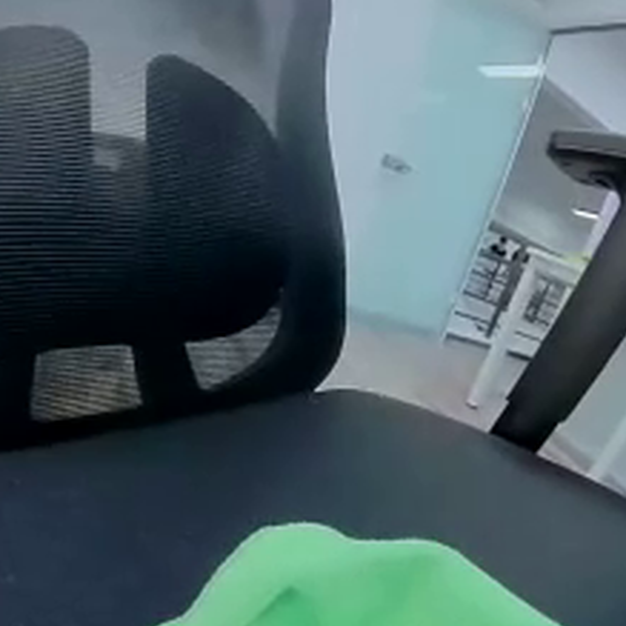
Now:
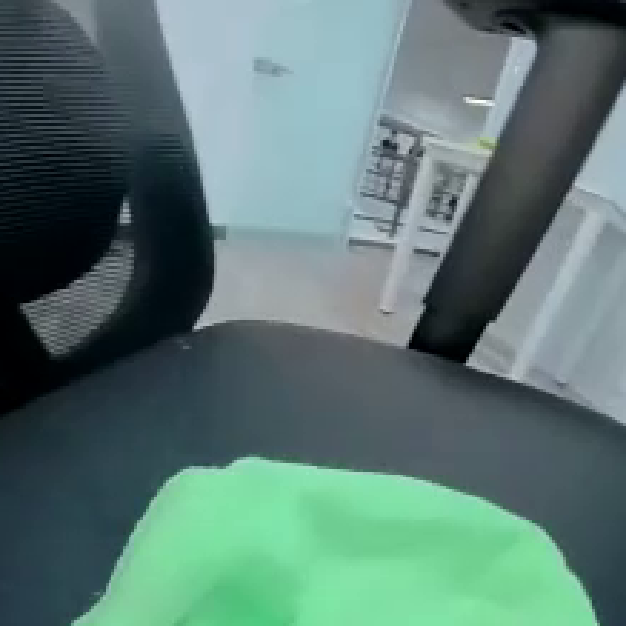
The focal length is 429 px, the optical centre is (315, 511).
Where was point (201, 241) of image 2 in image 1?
[336, 322]
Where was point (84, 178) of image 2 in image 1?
[259, 254]
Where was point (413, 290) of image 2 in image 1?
[499, 388]
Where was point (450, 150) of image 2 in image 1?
[550, 262]
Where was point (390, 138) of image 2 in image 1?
[498, 244]
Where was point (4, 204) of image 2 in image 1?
[197, 262]
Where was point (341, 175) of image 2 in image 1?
[448, 273]
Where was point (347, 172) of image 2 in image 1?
[454, 271]
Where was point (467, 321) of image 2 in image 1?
[540, 422]
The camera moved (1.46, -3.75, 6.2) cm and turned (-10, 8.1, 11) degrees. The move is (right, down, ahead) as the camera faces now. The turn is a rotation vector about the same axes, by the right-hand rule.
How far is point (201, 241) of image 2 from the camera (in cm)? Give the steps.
In image 1: (336, 322)
Lens distortion: too large to triangulate
Estimated depth ≈ 32.5 cm
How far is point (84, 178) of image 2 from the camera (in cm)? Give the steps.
In image 1: (259, 254)
Lens distortion: too large to triangulate
Estimated depth ≈ 23.3 cm
